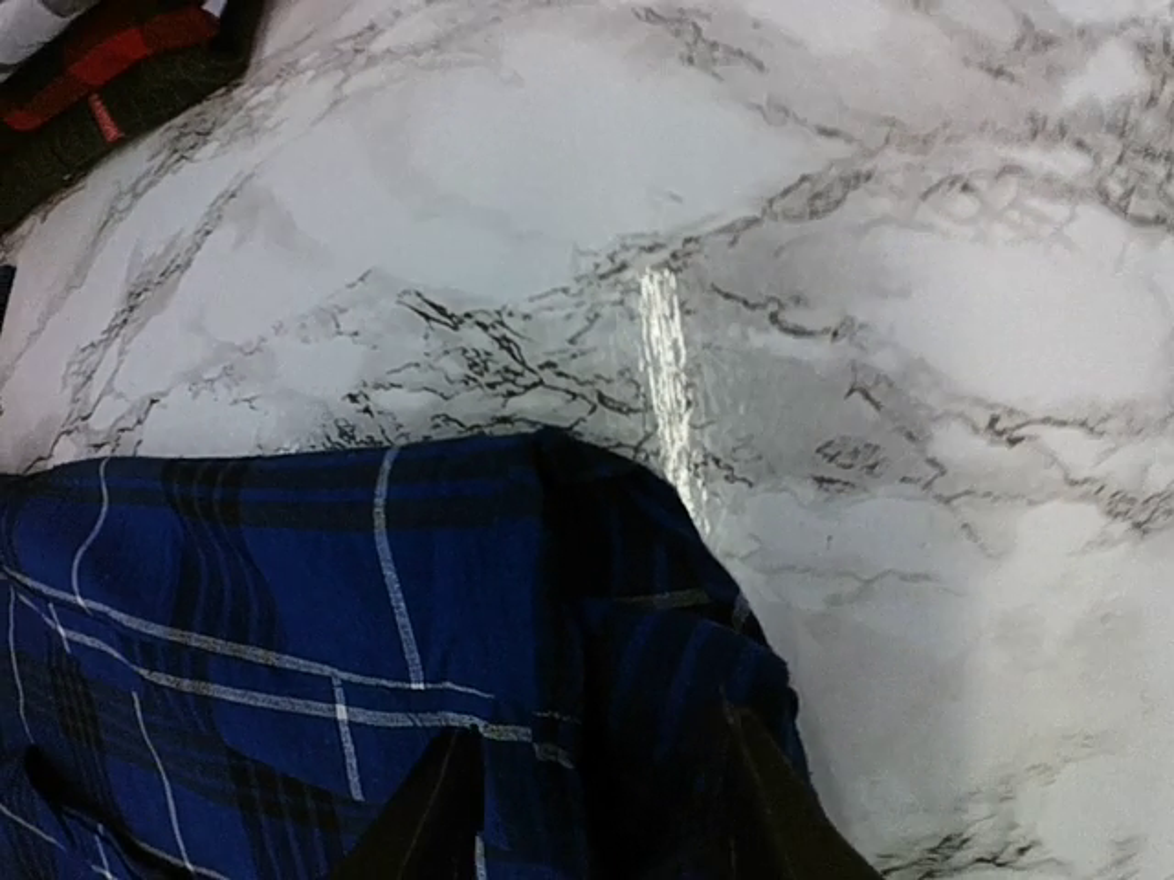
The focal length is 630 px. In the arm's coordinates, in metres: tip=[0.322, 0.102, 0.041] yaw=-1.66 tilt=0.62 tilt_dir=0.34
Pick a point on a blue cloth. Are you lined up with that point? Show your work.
Blue cloth: pixel (246, 637)
Going straight down, the gripper lands at: (613, 707)
Offset right in the image ≈ -0.094 m
Offset up in the image ≈ 0.006 m
Image right, in the arm's axes = (cos(yaw), sin(yaw)) = (cos(-1.66), sin(-1.66)) = (-0.089, -0.996)
Image up, in the arm's axes = (-sin(yaw), cos(yaw)) = (0.996, -0.089)
Move = offset right × image right + offset up × image up = -0.094 × (-0.089, -0.996) + 0.006 × (0.996, -0.089) = (0.014, 0.093) m
Goal = tip + move = (0.322, 0.102) + (0.014, 0.093) = (0.336, 0.195) m
Length of the move = √(0.014² + 0.093²) = 0.094 m
Lined up (within 0.02 m)? 0.094 ≥ 0.02, so no
